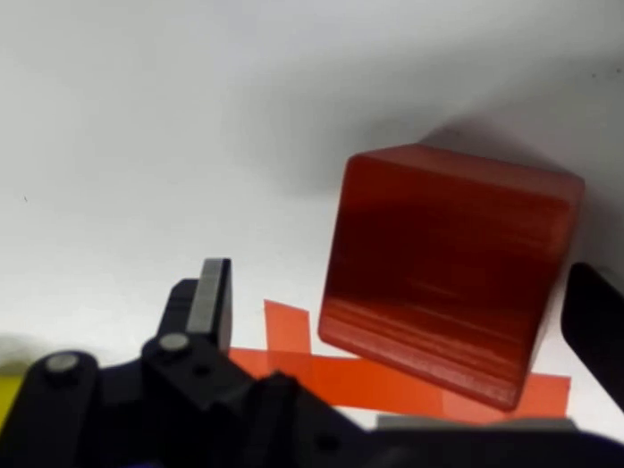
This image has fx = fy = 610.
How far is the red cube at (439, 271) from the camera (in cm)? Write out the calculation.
Actual size ≈ 5.2 cm
Edges: (332, 248), (550, 295)
Size in pixels = sqrt((550 - 332)^2 + (295 - 248)^2) = 223 px
Distance = focal length * actual size / size in pixels = 610 * 5.2 / 223 = 14.2 cm
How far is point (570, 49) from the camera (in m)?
0.164
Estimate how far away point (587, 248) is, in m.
0.168
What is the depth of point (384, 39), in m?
0.189
